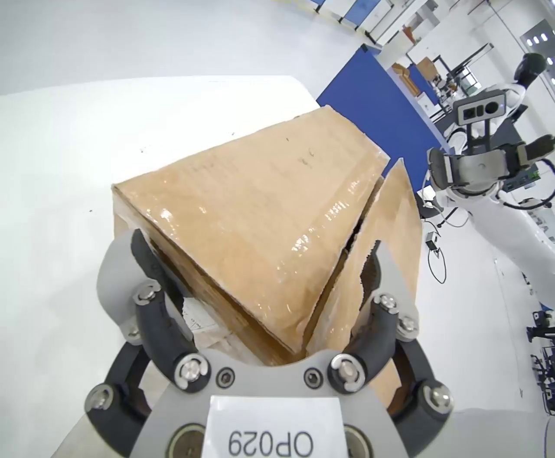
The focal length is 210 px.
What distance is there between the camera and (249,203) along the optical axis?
0.14m

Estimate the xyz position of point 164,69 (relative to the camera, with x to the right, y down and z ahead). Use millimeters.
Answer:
(-654, -1021, 1231)

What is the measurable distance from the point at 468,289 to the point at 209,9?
4261 millimetres

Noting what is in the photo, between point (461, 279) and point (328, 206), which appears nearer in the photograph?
point (328, 206)

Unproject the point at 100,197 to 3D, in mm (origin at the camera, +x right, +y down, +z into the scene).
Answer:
(-199, -43, 236)

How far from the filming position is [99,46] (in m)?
1.03

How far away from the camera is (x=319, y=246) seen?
0.15m

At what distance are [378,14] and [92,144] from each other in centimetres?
756.2

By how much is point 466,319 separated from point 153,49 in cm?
373.4

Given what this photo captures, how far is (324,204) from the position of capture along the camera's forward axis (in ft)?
0.58

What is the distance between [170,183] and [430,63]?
343.3 centimetres

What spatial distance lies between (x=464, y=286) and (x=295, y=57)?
3490 millimetres

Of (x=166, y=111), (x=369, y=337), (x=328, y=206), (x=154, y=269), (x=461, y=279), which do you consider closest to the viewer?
(x=369, y=337)

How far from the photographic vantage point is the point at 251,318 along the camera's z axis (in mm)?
105

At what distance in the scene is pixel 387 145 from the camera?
0.85 m

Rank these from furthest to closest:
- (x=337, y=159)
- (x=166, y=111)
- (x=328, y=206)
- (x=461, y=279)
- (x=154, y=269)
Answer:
1. (x=461, y=279)
2. (x=166, y=111)
3. (x=337, y=159)
4. (x=328, y=206)
5. (x=154, y=269)

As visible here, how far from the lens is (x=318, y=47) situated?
9.702 feet

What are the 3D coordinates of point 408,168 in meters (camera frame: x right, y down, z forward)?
(0.575, -0.273, 0.841)

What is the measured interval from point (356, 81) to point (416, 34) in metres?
7.47

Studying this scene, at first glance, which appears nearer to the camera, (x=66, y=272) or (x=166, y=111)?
(x=66, y=272)

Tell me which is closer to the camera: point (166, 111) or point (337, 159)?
point (337, 159)

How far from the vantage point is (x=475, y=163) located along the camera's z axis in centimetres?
27.5

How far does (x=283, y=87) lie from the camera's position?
591 millimetres
